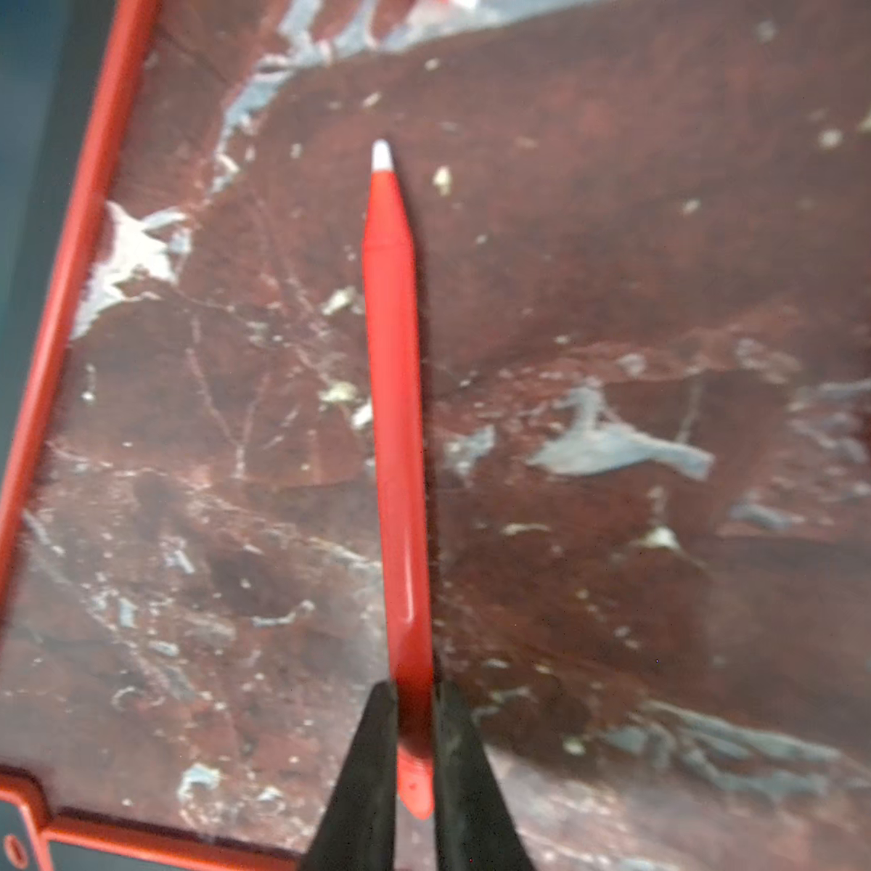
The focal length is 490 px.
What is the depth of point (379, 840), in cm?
6.3
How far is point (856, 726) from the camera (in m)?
0.077
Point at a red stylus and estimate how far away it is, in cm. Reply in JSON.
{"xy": [387, 249], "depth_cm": 7.7}
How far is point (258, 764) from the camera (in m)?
0.115
